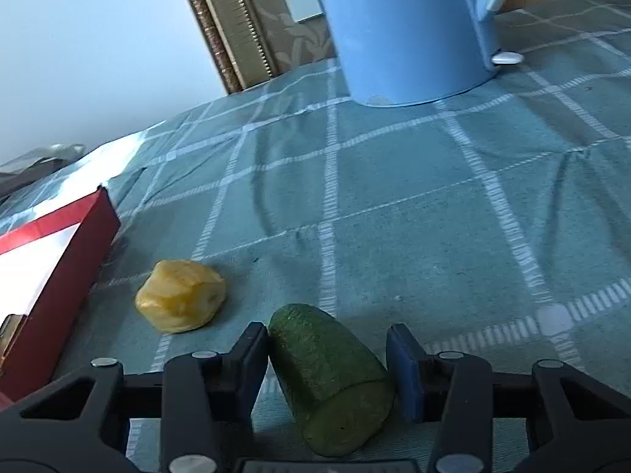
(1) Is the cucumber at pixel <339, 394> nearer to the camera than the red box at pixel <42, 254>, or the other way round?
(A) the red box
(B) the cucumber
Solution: B
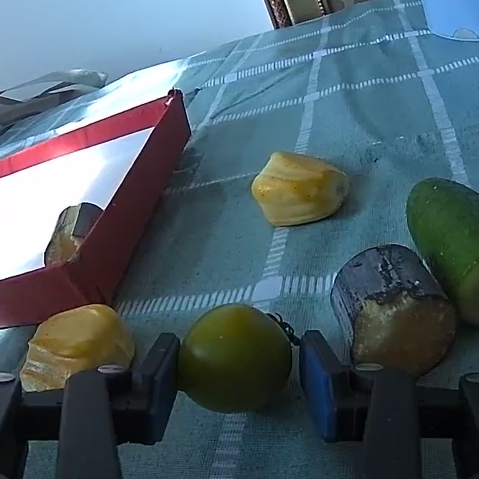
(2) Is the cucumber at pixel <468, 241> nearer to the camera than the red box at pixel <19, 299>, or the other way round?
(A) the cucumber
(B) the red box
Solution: A
